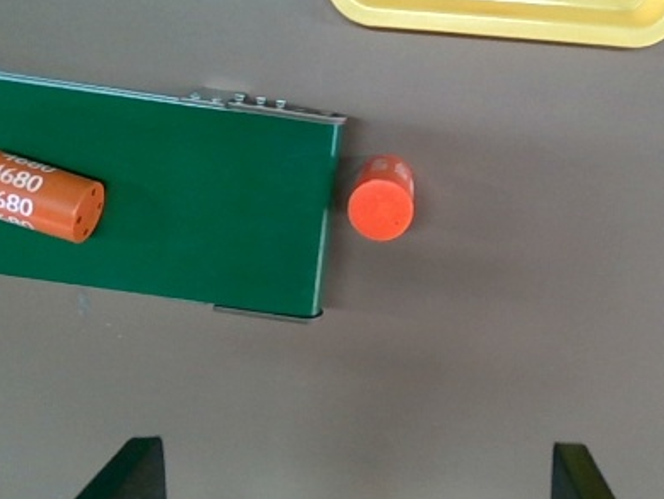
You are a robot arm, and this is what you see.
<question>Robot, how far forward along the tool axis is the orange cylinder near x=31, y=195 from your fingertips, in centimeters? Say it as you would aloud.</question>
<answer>Twenty-nine centimetres.</answer>
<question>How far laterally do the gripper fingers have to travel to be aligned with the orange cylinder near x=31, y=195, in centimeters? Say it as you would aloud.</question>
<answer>Twenty-four centimetres left.</answer>
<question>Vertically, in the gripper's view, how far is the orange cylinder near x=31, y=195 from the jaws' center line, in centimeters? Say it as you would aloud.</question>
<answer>Four centimetres up.</answer>
